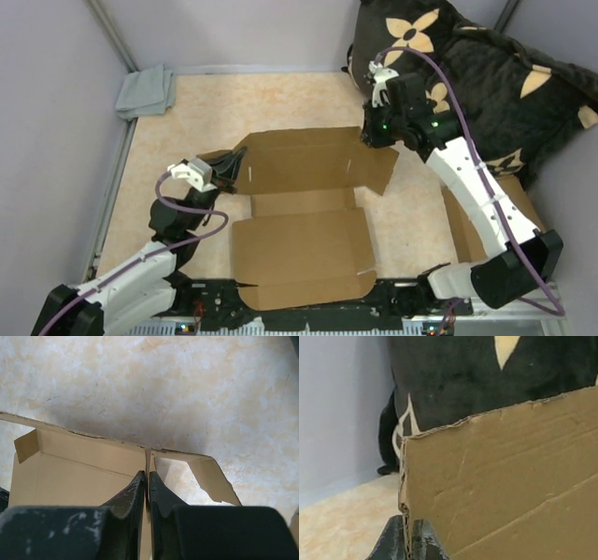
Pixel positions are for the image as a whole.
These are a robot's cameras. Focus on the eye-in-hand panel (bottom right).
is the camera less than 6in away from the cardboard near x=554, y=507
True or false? false
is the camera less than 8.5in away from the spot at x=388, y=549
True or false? true
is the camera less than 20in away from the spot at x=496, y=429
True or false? true
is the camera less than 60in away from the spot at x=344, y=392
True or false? true
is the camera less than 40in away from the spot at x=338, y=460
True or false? true
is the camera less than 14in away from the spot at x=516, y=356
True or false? false
